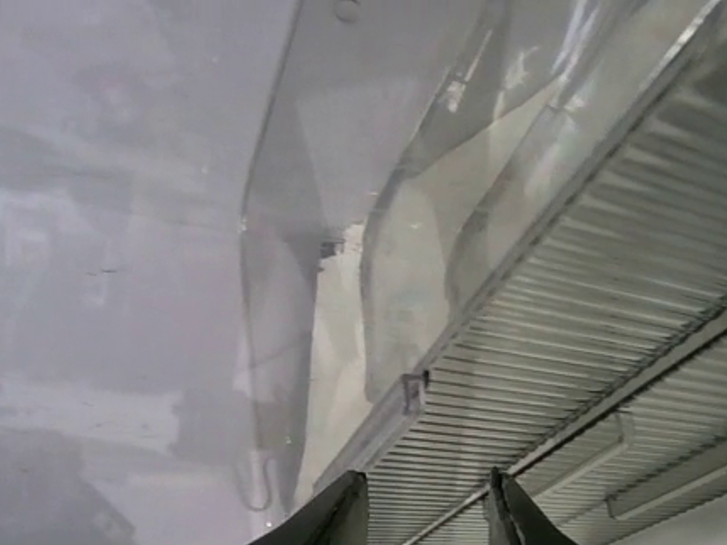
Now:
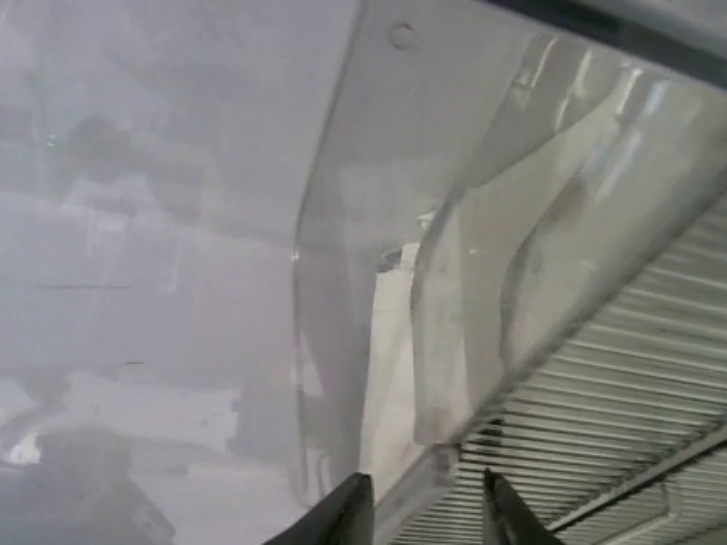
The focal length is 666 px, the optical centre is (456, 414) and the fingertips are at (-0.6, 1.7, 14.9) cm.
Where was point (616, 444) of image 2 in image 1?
[564, 381]
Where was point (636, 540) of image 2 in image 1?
[589, 486]
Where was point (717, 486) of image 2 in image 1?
[666, 417]
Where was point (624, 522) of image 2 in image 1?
[576, 459]
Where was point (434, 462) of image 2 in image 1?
[403, 394]
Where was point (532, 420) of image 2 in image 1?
[486, 355]
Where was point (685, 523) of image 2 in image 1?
[635, 463]
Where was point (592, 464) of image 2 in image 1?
[543, 405]
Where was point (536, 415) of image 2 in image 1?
[489, 350]
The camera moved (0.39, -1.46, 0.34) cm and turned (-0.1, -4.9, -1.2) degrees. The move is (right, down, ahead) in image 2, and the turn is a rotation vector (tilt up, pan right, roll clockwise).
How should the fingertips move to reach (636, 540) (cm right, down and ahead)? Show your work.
Match in image 1: (589, 486)
Lens distortion: small
Corrected for the turn = (589, 486) rotated by (0.1, 4.9, 1.2) degrees = (648, 490)
Disparity in y = 490 - 540 = -50 px
Pixels from centre = 490 - 414 = 76 px
Depth = (focal length * move down - pixels from centre * move ahead) / disparity = (666 * (-1.46) - 76 * 0.34) / (-50) = (-972.36 - 25.84) / (-50) = -998.2 / (-50) = 20.0 cm
Right of the camera = (x - centre x) * depth / focal length = (636 - 456) * 20.0 / 666 = 5.4 cm
Down from the camera = (y - centre y) * depth / focal length = (540 - 414) * 20.0 / 666 = 3.8 cm
Offset = (right, down, depth) - fingertips = (5.4, 3.8, 20.0) - (-0.6, 1.7, 14.9) = (6.0, 2.1, 5.1) cm
Between the fingers? no
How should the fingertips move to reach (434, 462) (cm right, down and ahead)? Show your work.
Match in image 1: (403, 394)
Lens distortion: small
Corrected for the turn = (403, 394) rotated by (0.1, 4.9, 1.2) degrees = (461, 392)
Disparity in y = 392 - 462 = -70 px
Pixels from centre = 392 - 414 = -22 px
Depth = (focal length * move down - pixels from centre * move ahead) / disparity = (666 * (-1.46) - (-22) * 0.34) / (-70) = (-972.36 - (-7.48)) / (-70) = -964.88 / (-70) = 13.8 cm
Right of the camera = (x - centre x) * depth / focal length = (434 - 456) * 13.8 / 666 = -0.5 cm
Down from the camera = (y - centre y) * depth / focal length = (462 - 414) * 13.8 / 666 = 1.0 cm
Offset = (right, down, depth) - fingertips = (-0.5, 1.0, 13.8) - (-0.6, 1.7, 14.9) = (0.1, -0.7, -1.1) cm
Between the fingers? maybe
